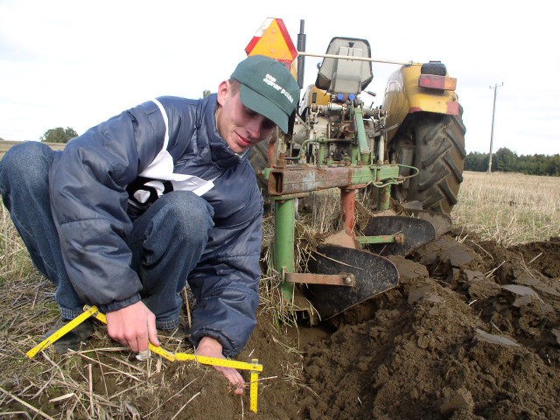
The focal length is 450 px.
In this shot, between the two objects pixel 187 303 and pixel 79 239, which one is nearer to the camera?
pixel 79 239

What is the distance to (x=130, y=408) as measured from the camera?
4.54 feet

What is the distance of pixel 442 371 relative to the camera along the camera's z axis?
157 centimetres

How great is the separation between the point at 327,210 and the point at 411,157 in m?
1.04

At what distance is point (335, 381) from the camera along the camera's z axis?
6.28 ft

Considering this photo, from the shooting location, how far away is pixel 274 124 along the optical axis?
1.76 m

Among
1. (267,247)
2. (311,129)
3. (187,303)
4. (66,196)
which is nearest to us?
(66,196)

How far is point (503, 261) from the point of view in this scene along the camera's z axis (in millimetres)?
2846

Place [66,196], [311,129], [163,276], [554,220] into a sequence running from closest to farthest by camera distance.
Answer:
[66,196] < [163,276] < [311,129] < [554,220]

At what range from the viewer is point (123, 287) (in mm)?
1394

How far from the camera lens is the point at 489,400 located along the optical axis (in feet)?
4.51

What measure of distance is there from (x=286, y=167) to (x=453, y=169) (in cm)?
228

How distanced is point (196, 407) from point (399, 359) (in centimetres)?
78

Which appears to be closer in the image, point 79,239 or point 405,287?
point 79,239

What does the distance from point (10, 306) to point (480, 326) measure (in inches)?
82.2

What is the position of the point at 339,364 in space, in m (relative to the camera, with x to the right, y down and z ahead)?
(0.26, 0.69, 2.02)

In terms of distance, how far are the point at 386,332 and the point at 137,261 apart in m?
1.13

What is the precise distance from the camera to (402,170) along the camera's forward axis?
4.34 meters

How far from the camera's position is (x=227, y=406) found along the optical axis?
1.54 metres

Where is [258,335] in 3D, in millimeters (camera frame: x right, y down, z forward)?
(-105, 616, 2215)

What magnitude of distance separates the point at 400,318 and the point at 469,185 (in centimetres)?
954

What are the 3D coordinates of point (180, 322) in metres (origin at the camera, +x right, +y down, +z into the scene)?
(-0.45, 0.51, 2.06)
